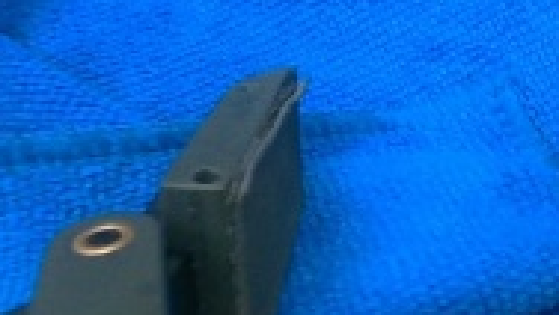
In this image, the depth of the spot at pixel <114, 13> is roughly 13.7 cm.
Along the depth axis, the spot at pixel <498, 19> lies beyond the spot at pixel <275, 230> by 5.1 cm.
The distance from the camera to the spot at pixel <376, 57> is 13.0 cm.
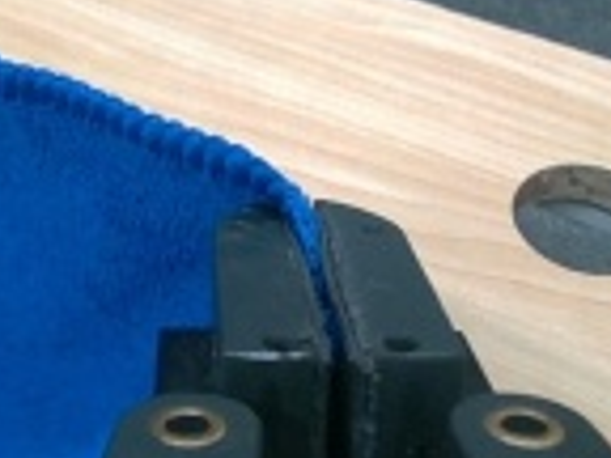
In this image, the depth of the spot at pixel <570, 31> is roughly 134.3 cm.
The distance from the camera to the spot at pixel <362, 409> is 7.7 cm.
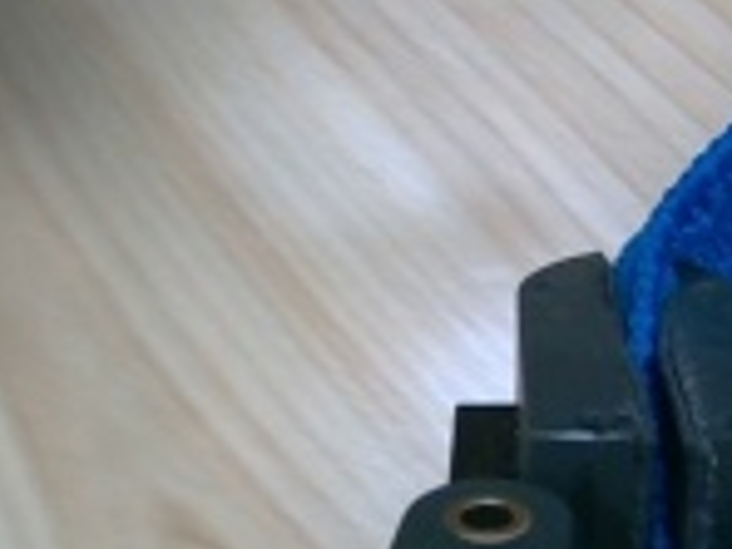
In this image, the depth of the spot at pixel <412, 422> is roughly 14.1 cm.
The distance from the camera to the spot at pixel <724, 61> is 16.4 cm.
